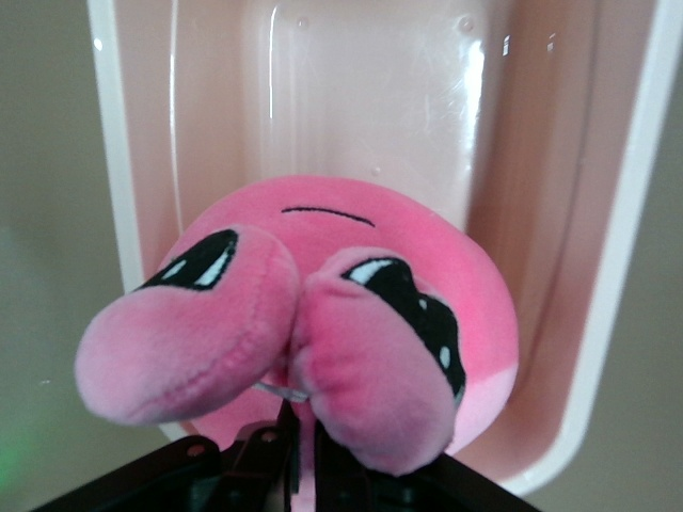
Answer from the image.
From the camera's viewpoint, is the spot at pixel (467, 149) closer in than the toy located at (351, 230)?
No.
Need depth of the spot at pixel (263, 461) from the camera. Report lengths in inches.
About 4.2 in.
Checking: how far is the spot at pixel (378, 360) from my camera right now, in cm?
About 10.0 cm.
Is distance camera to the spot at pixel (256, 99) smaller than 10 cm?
No.
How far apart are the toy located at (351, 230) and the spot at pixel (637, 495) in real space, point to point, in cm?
About 41.1 cm.
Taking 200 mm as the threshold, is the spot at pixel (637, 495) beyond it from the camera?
Yes.
